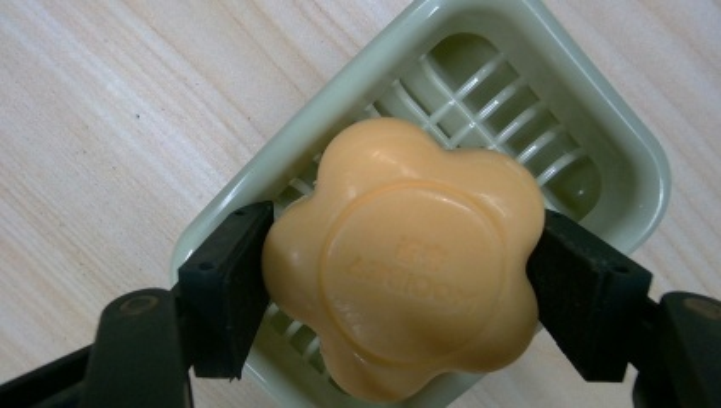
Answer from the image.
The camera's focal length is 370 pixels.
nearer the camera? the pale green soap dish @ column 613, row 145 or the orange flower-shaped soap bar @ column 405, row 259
The orange flower-shaped soap bar is nearer.
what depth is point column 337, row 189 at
Its depth is about 7.3 cm.
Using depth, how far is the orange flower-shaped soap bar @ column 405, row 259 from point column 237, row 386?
About 10.4 cm, straight-line.
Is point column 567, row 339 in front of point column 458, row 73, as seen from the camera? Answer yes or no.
yes
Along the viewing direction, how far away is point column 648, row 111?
About 12.0 cm.
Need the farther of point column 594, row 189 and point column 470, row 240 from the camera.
Point column 594, row 189, by depth.
